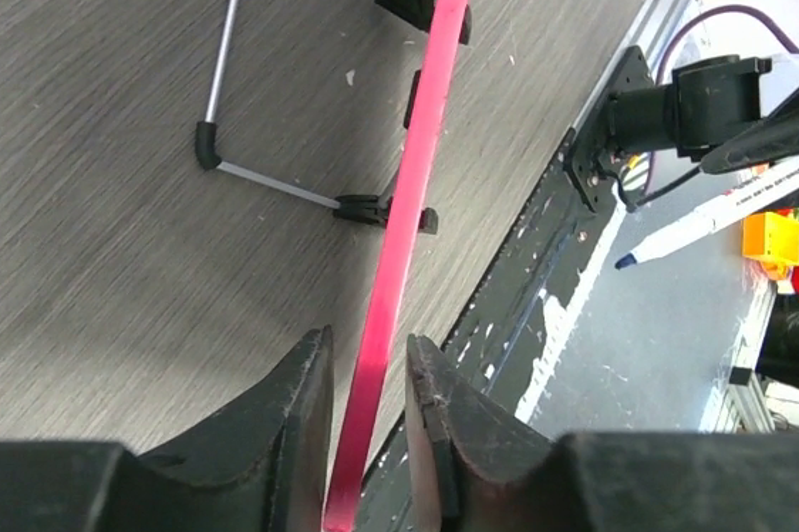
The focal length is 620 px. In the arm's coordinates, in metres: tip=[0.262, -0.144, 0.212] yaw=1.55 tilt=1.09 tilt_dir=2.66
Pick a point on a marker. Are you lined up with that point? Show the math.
Marker: pixel (792, 172)
Where the gripper would land if lowered vertically: (105, 318)
Error right in the image ≈ 0.140 m
Error up in the image ≈ 0.053 m
Image right, in the arm's axes = (cos(yaw), sin(yaw)) = (cos(1.55), sin(1.55)) = (0.021, 1.000)
Image up, in the arm's axes = (-sin(yaw), cos(yaw)) = (-1.000, 0.021)
Move = error right × image right + error up × image up = 0.140 × (0.021, 1.000) + 0.053 × (-1.000, 0.021) = (-0.050, 0.141) m
New position = tip + move = (0.262, -0.144) + (-0.050, 0.141) = (0.212, -0.003) m
Length of the move = √((-0.050)² + 0.141²) = 0.150 m
Lined up (within 0.02 m)? 0.150 ≥ 0.02, so no
